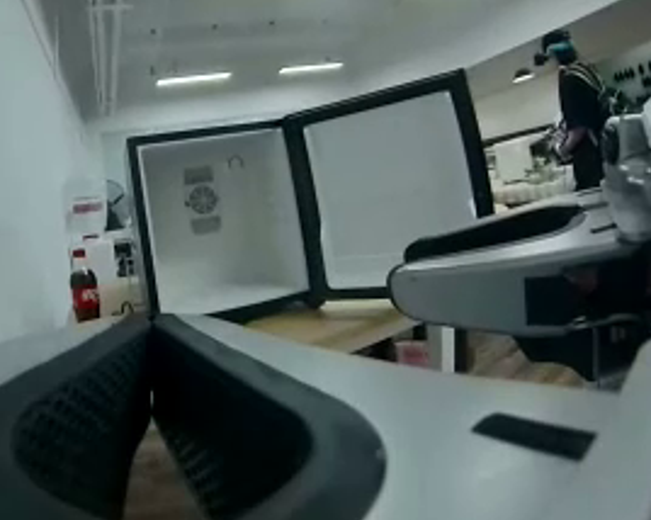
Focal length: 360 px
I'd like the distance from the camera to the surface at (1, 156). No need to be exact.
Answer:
About 31 in.
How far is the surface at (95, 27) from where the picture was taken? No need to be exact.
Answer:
About 100 in.
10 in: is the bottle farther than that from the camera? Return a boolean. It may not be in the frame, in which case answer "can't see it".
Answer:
True.
